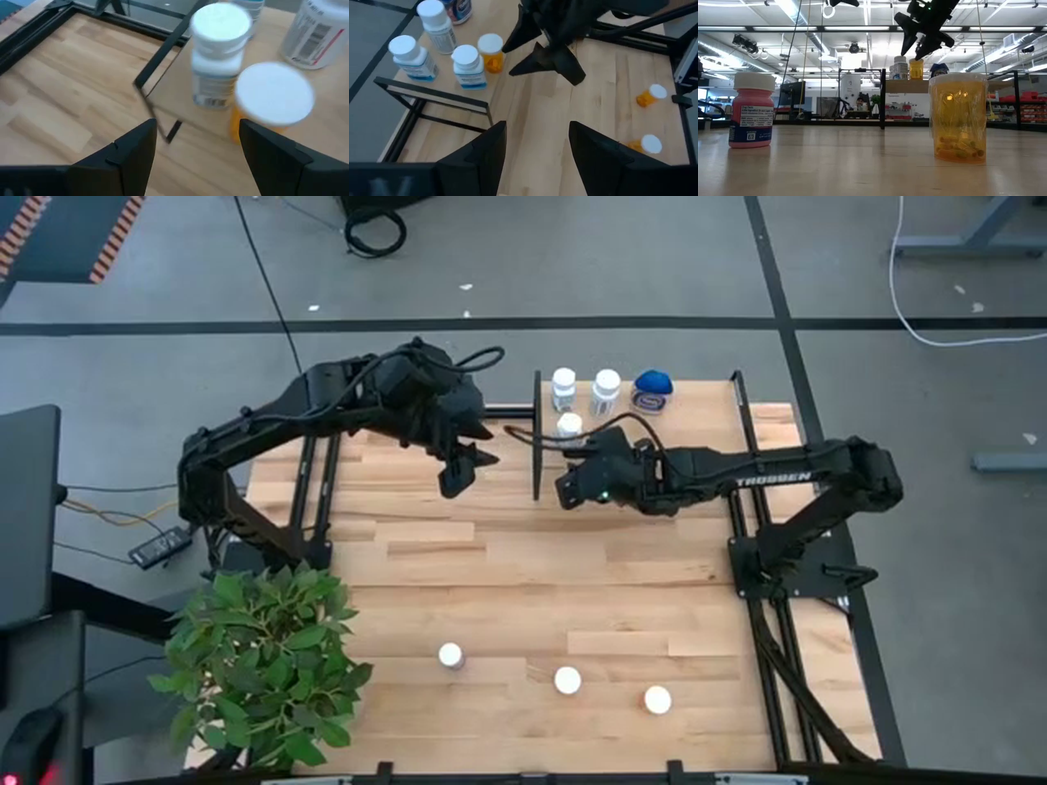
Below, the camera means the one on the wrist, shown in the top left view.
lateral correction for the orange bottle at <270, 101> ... Right: 4.2 centimetres.
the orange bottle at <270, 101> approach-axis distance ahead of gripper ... 0.6 centimetres.
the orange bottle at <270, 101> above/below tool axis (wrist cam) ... Up: 1.3 centimetres.
